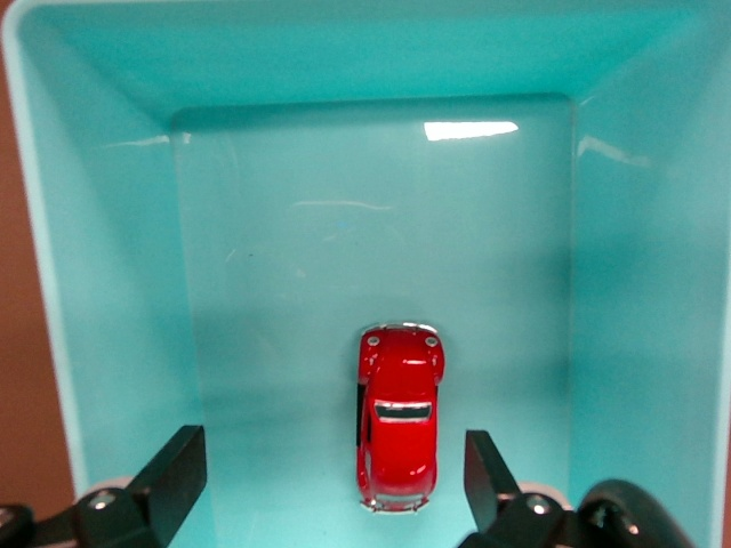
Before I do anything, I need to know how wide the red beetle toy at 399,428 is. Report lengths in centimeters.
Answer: About 4.3 centimetres
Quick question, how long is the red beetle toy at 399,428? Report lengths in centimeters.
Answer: About 10.4 centimetres
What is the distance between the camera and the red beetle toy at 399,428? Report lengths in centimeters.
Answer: About 22.4 centimetres
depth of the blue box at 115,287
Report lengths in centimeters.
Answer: About 18.0 centimetres
